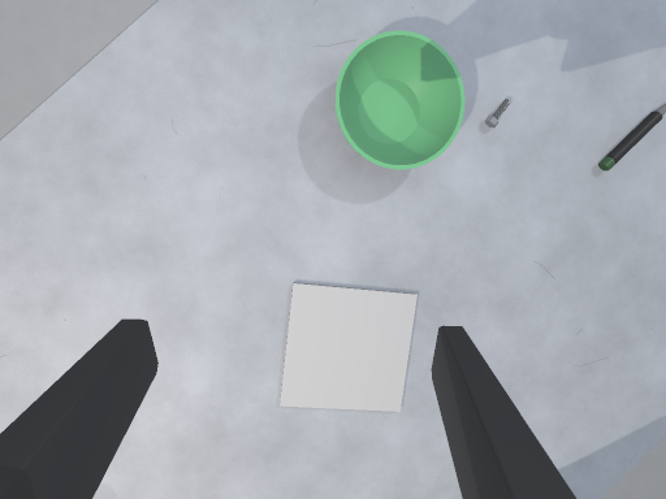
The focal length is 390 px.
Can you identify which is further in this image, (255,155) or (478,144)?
(478,144)

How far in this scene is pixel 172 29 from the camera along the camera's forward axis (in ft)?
0.953

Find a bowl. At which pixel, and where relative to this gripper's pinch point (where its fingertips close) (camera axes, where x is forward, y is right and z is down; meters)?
(399, 99), offset (0.214, 0.064, -0.146)

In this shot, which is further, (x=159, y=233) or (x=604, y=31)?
(x=604, y=31)

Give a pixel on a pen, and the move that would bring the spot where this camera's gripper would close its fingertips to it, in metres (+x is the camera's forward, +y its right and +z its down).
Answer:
(632,138), offset (0.238, 0.271, -0.122)

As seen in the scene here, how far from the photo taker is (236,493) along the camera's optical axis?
0.341 m

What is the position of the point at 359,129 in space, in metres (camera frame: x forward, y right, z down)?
(0.310, 0.021, -0.096)

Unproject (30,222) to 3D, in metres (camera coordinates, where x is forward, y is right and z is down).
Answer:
(0.294, -0.228, -0.020)

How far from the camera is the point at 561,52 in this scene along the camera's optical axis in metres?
0.331

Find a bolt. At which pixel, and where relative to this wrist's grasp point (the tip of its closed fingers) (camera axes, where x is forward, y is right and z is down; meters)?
[493,118], offset (0.220, 0.142, -0.133)

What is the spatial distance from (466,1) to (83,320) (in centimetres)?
39.9

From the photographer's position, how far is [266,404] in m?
0.335

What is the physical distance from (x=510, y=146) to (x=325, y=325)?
221mm

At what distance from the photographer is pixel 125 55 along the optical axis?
289 millimetres

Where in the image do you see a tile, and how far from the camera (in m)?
[346,347], 0.333 m

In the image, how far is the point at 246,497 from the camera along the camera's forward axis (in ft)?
1.125

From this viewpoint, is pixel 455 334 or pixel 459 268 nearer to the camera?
pixel 455 334

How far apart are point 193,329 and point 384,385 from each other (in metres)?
0.170

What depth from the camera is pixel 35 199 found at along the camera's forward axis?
292 mm

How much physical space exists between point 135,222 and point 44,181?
70 millimetres

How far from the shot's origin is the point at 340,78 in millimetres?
275
